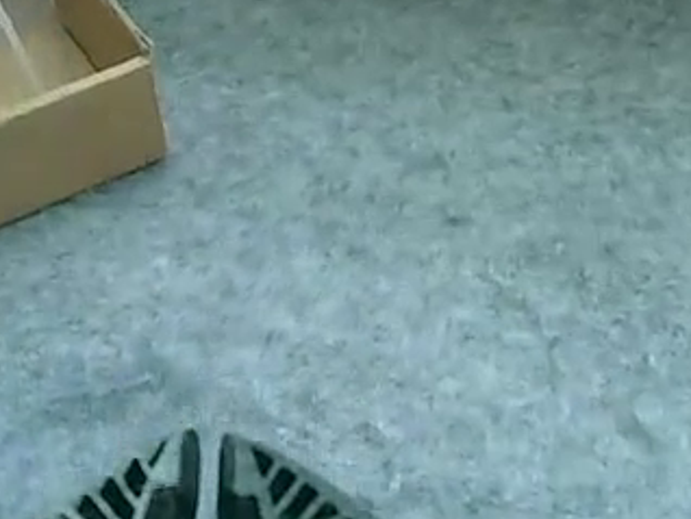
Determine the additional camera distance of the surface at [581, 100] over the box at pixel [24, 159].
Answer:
By about 1.9 inches.
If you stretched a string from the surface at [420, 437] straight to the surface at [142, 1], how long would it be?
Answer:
Looks like 9.3 inches.
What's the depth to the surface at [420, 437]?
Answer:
It's roughly 10.0 inches from the lens.
